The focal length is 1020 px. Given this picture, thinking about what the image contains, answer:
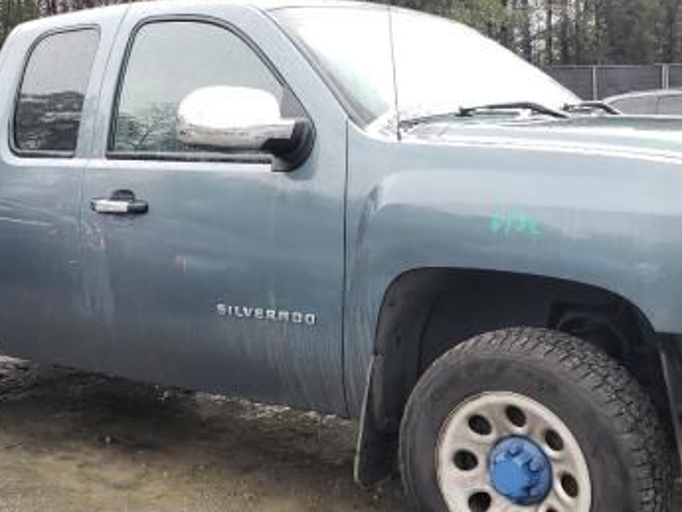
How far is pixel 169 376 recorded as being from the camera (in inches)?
153

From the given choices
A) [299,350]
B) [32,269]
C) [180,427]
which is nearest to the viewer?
[299,350]

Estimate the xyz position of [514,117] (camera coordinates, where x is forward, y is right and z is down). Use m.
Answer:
(3.62, 0.62, -0.49)

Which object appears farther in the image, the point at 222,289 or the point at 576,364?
the point at 222,289

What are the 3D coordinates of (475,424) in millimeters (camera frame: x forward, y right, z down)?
(3073, 409, 512)

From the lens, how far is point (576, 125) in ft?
11.0

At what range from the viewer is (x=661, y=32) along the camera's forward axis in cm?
3261

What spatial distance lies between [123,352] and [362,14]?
1614 mm

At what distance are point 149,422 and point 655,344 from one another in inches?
115

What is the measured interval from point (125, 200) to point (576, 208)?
5.75ft

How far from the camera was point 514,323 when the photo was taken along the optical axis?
3.34 m

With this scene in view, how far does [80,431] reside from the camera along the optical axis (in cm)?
495

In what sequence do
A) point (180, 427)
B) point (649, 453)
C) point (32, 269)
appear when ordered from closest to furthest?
point (649, 453) < point (32, 269) < point (180, 427)

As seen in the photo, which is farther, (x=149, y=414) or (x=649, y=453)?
(x=149, y=414)

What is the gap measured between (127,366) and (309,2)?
1.57m

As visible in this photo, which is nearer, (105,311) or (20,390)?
(105,311)

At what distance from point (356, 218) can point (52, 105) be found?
1.67 meters

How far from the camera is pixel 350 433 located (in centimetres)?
481

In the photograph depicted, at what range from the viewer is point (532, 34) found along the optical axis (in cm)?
3141

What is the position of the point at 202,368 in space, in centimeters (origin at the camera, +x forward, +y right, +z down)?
(373, -51, 41)

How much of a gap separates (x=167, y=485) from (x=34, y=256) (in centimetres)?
108

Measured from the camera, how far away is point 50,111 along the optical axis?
4226 mm

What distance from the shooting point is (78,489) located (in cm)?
415
